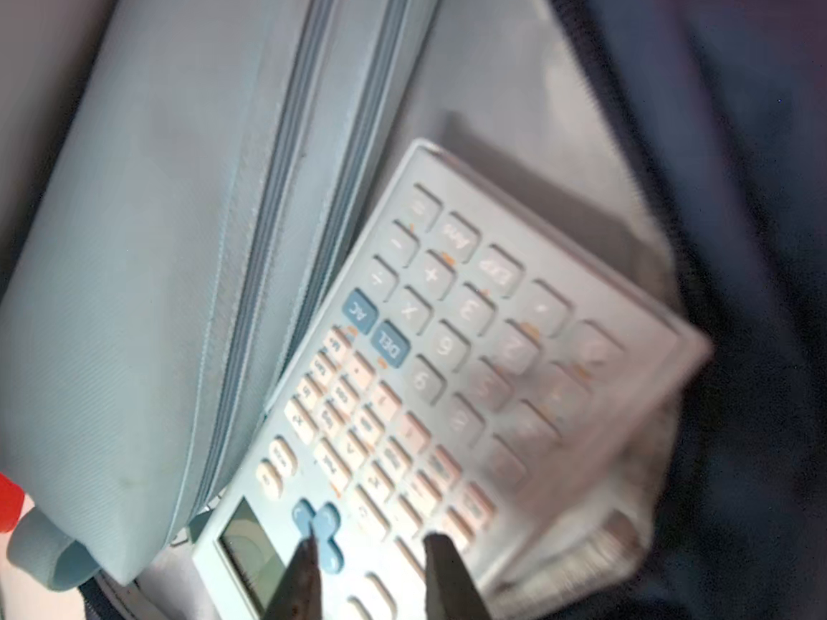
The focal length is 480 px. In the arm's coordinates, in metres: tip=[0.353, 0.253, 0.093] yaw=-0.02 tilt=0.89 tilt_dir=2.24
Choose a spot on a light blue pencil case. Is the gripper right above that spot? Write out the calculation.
Light blue pencil case: pixel (173, 276)
Spot straight below the gripper: (465, 528)
Gap right in the image: about -0.062 m
Gap up in the image: about 0.059 m
Image right, in the arm's axes = (cos(yaw), sin(yaw)) = (cos(-0.02), sin(-0.02)) = (1.000, -0.020)
Image up, in the arm's axes = (-sin(yaw), cos(yaw)) = (0.020, 1.000)
Move = gap right * image right + gap up * image up = -0.062 * (1.000, -0.020) + 0.059 * (0.020, 1.000) = (-0.061, 0.060) m
Target = tip + move = (0.353, 0.253) + (-0.061, 0.060) = (0.292, 0.313) m
Length of the move = sqrt((-0.061)^2 + 0.060^2) = 0.086 m
Lined up (within 0.02 m)? 0.086 >= 0.02, so no
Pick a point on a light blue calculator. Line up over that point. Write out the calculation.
Light blue calculator: pixel (456, 394)
Spot straight below the gripper: (465, 528)
Gap right in the image: about -0.002 m
Gap up in the image: about 0.030 m
Image right, in the arm's axes = (cos(yaw), sin(yaw)) = (cos(-0.02), sin(-0.02)) = (1.000, -0.020)
Image up, in the arm's axes = (-sin(yaw), cos(yaw)) = (0.020, 1.000)
Move = gap right * image right + gap up * image up = -0.002 * (1.000, -0.020) + 0.030 * (0.020, 1.000) = (-0.001, 0.030) m
Target = tip + move = (0.353, 0.253) + (-0.001, 0.030) = (0.352, 0.283) m
Length of the move = sqrt((-0.001)^2 + 0.030^2) = 0.030 m
Already lined up (within 0.02 m)? 0.030 >= 0.02, so no
